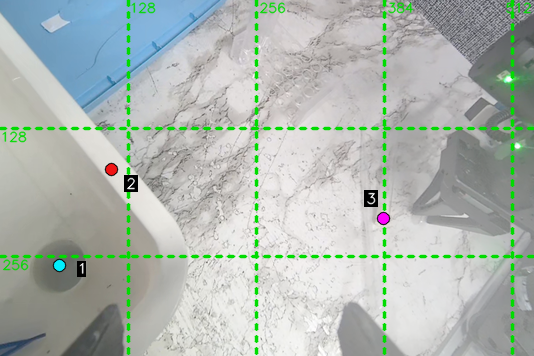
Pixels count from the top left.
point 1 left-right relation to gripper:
left
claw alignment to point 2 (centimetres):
6 to the left and 1 up
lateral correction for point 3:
right
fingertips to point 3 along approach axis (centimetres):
22
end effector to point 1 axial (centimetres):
15
